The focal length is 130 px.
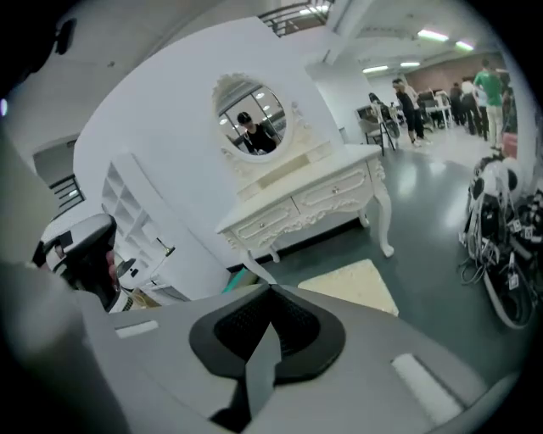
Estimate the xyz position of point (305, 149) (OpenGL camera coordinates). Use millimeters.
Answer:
(214, 459, -762)

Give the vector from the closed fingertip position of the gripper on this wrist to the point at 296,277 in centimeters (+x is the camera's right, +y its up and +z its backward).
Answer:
(21.9, -45.5, -94.7)

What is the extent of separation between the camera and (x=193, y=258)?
1.20m

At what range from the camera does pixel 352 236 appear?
1.05 metres

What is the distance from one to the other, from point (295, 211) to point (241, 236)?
1.109 ft

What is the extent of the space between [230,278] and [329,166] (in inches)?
63.23

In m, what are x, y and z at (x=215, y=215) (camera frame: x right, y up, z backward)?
(-0.538, 0.037, -1.143)

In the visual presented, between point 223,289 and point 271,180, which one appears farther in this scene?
point 223,289

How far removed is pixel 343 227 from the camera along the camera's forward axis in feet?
3.67

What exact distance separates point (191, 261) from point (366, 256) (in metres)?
1.61

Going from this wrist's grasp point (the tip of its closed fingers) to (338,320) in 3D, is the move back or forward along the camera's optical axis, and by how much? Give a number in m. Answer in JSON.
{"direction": "back", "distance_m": 0.053}

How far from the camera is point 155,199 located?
3.291ft

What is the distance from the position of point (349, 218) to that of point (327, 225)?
0.22 m

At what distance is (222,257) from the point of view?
4.630 feet

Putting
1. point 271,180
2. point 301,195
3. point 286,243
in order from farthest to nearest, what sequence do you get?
point 286,243
point 271,180
point 301,195

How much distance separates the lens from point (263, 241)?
2.421 ft

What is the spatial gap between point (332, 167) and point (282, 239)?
33.37 inches

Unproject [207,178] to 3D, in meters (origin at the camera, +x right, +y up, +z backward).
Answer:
(-0.536, 0.342, -0.966)

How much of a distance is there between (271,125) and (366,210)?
1.21m

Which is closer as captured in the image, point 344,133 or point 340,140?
point 340,140

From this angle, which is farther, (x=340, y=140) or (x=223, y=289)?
(x=223, y=289)

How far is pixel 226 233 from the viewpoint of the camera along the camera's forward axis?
731mm

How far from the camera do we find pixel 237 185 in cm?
98.1

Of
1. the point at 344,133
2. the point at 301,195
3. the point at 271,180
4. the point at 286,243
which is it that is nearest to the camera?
the point at 301,195

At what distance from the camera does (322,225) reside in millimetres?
1138

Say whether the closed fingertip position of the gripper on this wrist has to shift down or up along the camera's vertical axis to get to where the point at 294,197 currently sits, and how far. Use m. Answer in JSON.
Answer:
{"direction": "up", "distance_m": 0.166}

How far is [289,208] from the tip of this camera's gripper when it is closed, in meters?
0.57
